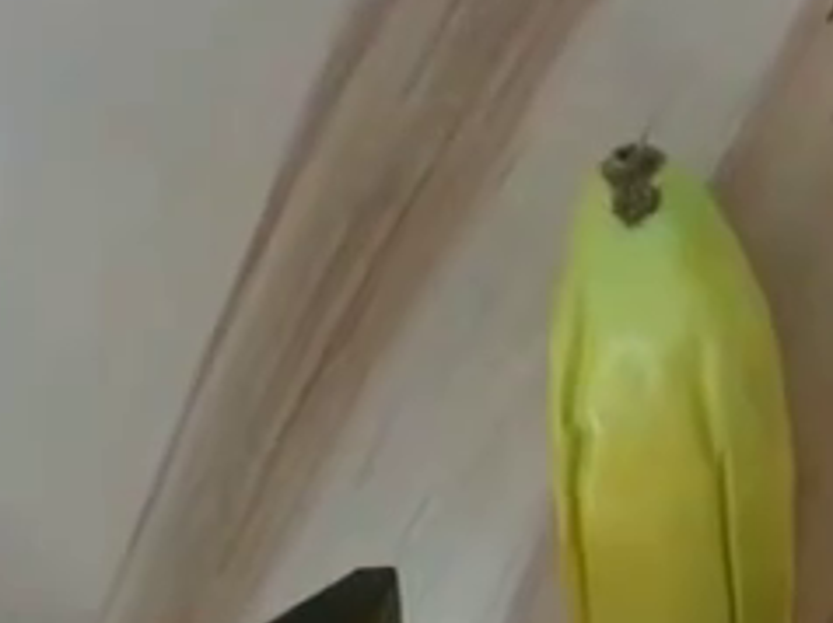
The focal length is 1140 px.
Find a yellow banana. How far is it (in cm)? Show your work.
Location: (670, 610)
Edge pixels: (565, 585), (793, 591)
Apparent size = √((793 - 565)² + (591 - 585)²) = 228 px
Physical size ≈ 2.3 cm
Distance = focal length · physical size / apparent size = 1140 · 2.3 / 228 = 11.5 cm
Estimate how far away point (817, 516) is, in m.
0.140
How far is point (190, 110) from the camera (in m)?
0.125
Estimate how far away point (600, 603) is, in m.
0.112
